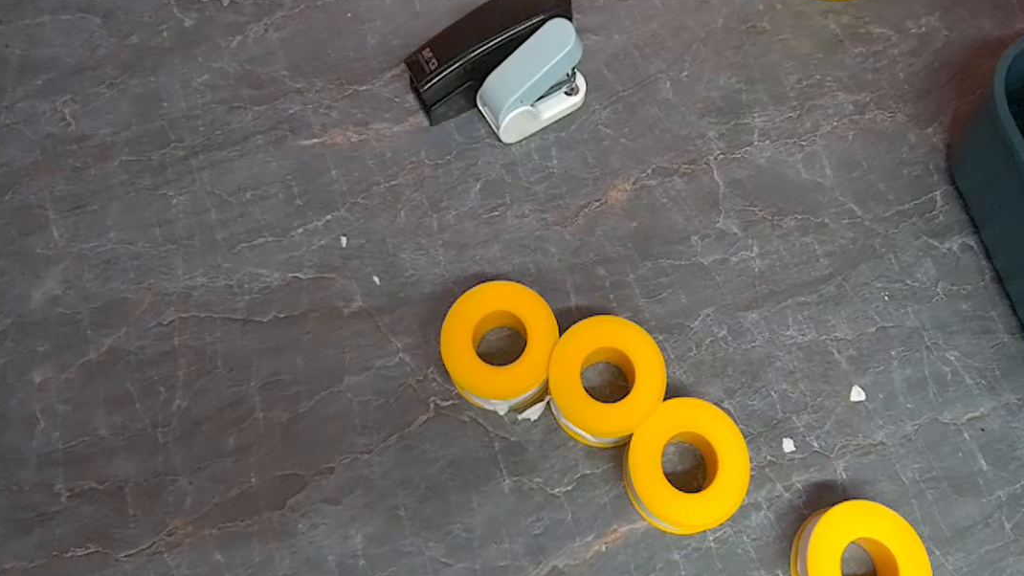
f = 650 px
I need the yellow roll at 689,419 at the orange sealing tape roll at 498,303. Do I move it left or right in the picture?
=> left
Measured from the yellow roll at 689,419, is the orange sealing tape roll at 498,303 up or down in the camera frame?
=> up
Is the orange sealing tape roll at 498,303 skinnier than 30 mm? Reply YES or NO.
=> NO
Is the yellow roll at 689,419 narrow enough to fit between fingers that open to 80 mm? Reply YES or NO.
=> YES
